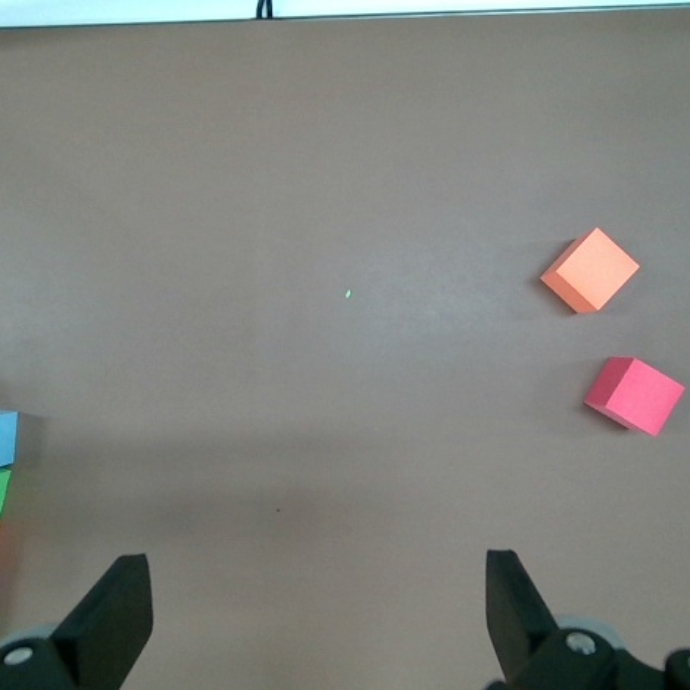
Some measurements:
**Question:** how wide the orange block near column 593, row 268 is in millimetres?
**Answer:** I'd estimate 74 mm.

